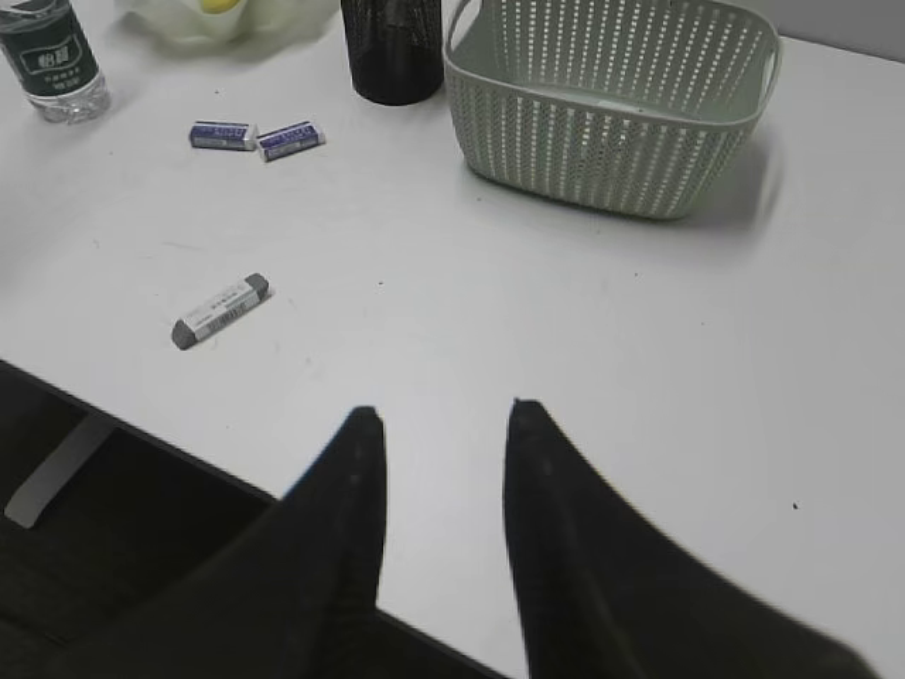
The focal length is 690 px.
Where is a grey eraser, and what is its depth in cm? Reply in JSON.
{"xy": [219, 311], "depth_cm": 42.6}
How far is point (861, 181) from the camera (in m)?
0.494
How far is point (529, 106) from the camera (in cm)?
42.2
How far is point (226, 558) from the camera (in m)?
0.074
